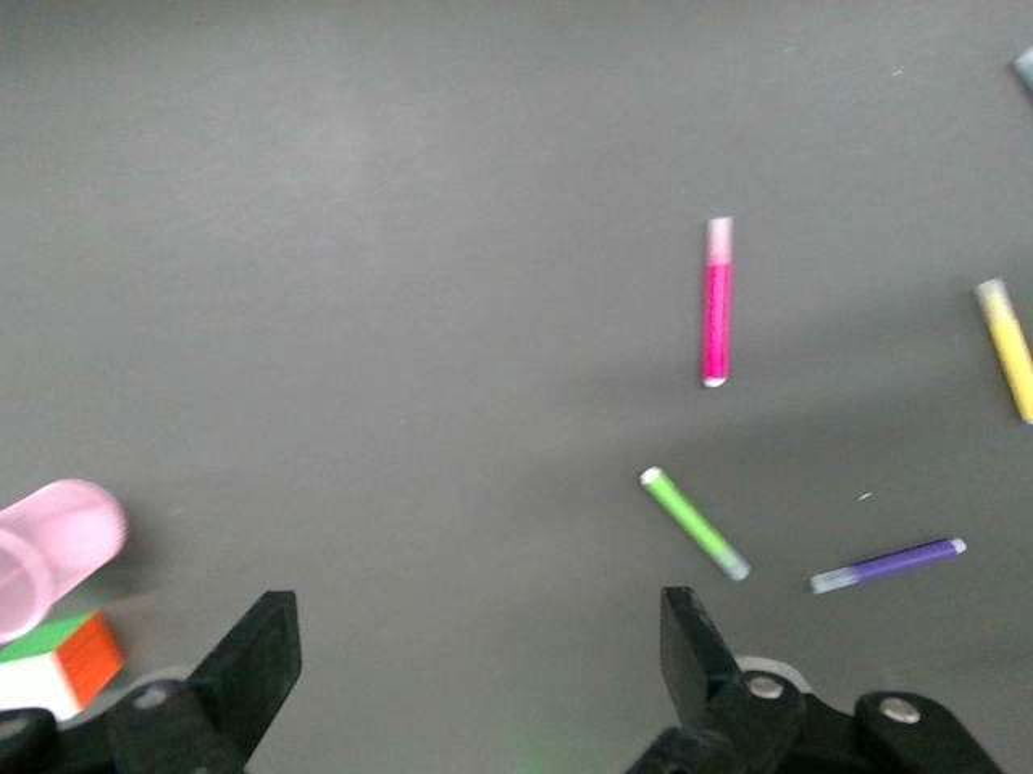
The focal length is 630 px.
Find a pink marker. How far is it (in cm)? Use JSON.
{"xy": [719, 229], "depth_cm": 48.4}
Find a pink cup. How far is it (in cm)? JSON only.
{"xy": [66, 531], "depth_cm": 47.9}
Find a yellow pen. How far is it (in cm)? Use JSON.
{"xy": [995, 302], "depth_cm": 50.1}
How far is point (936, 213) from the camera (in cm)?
48.7
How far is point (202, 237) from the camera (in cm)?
48.1
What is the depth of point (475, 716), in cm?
59.0
